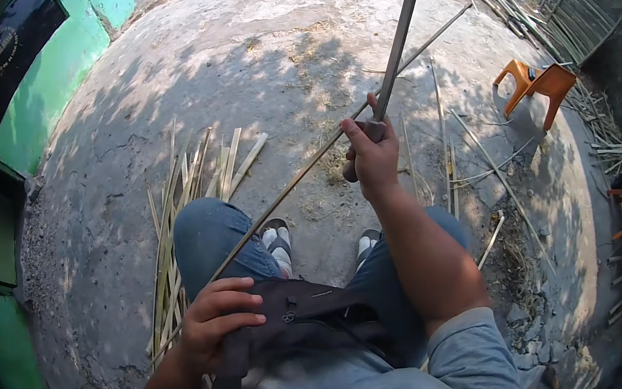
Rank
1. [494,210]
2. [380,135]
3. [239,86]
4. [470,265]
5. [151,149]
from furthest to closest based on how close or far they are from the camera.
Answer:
1. [239,86]
2. [151,149]
3. [494,210]
4. [380,135]
5. [470,265]

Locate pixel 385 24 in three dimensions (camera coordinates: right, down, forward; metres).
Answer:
(0.430, -1.031, 1.175)

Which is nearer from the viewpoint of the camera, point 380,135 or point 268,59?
point 380,135

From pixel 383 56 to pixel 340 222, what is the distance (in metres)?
0.854

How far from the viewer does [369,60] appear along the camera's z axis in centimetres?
103.7

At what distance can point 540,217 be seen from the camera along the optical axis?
0.740 meters

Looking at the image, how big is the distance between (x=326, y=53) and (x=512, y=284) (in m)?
1.338

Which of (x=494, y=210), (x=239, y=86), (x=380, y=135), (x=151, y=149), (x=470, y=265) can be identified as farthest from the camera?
(x=239, y=86)

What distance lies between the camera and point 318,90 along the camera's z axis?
0.984 metres

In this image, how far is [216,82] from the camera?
1042 mm

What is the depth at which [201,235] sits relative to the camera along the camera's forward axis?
36.5 cm

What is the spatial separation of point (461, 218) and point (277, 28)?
4.479 ft

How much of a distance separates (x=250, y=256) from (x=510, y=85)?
153.4 cm

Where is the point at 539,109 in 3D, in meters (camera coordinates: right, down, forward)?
(1.288, -0.497, 0.871)

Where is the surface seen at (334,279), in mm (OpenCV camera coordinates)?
(73, 272, 749)

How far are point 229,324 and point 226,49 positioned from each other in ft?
4.511

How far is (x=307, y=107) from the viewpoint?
3.132ft

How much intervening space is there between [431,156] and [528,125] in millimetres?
729

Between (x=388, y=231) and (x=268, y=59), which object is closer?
(x=388, y=231)

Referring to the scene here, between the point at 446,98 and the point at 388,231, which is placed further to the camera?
the point at 446,98

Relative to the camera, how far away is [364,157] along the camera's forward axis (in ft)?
1.089

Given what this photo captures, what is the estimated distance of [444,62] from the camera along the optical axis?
40.50 inches

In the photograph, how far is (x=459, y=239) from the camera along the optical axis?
34.5 centimetres
